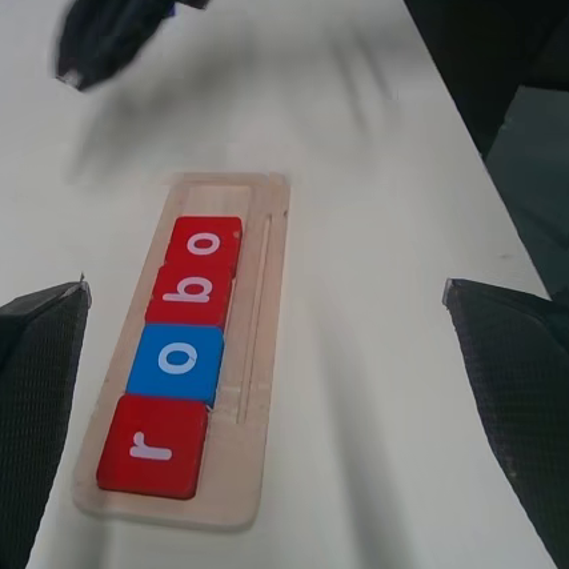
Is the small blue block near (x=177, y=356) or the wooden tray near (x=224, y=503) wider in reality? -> the wooden tray
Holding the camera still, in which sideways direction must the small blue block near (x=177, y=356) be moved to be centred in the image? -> right
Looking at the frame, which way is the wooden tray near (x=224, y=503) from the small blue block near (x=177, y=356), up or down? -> down
